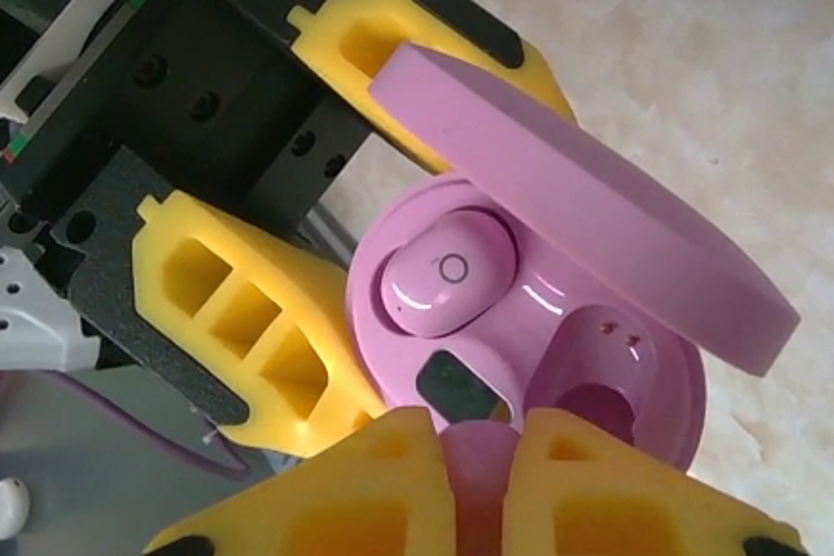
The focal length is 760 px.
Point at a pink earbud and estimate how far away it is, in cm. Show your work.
Pixel: (453, 271)
Edges: (392, 317), (507, 230)
Apparent span = √((507 − 392)² + (317 − 230)²) = 144 px
Physical span ≈ 2.1 cm
Distance from the camera = focal length × physical span / apparent span = 760 × 2.1 / 144 = 11.1 cm
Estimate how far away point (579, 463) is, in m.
0.076
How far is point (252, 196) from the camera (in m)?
0.165
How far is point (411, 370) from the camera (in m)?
0.112
